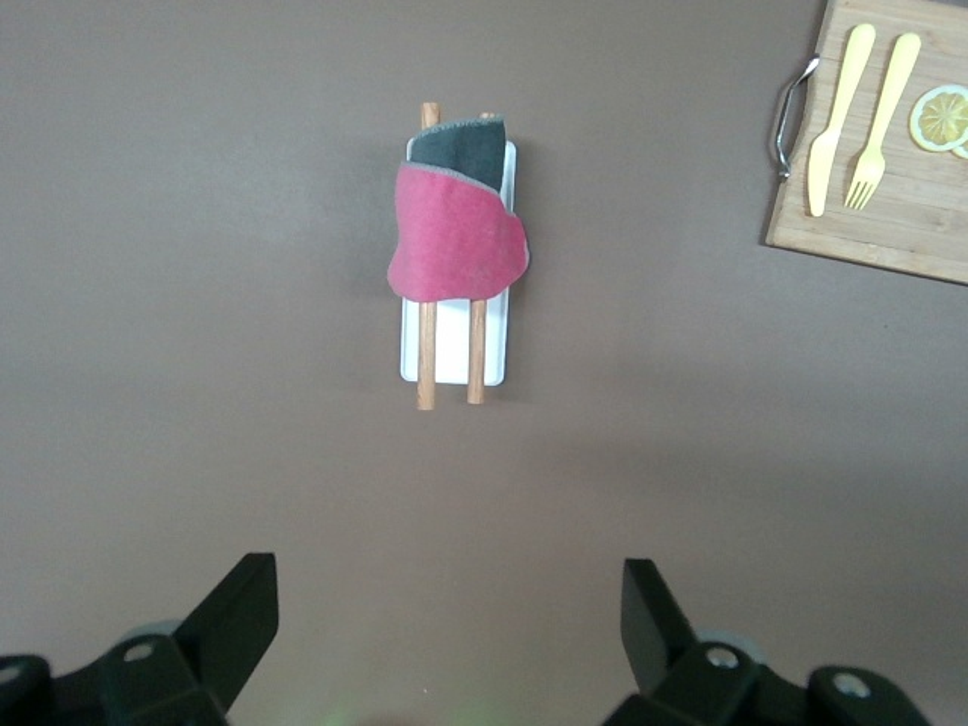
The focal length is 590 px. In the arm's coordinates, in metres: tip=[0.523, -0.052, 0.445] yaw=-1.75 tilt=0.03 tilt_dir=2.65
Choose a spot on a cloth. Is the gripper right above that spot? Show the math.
Cloth: at (454, 235)
Spot straight below the gripper: (481, 390)
Error right in the picture ≈ -0.018 m
Error up in the picture ≈ 0.131 m
Picture right, in the arm's axes = (cos(yaw), sin(yaw)) = (cos(-1.75), sin(-1.75)) = (-0.178, -0.984)
Picture up, in the arm's axes = (-sin(yaw), cos(yaw)) = (0.984, -0.178)
Move = error right * picture right + error up * picture up = -0.018 * (-0.178, -0.984) + 0.131 * (0.984, -0.178) = (0.132, -0.006) m
New position = tip + move = (0.523, -0.052) + (0.132, -0.006) = (0.655, -0.058) m
Distance to move = sqrt(0.132^2 + (-0.006)^2) = 0.132 m
Lined up (within 0.02 m)? 0.132 >= 0.02, so no
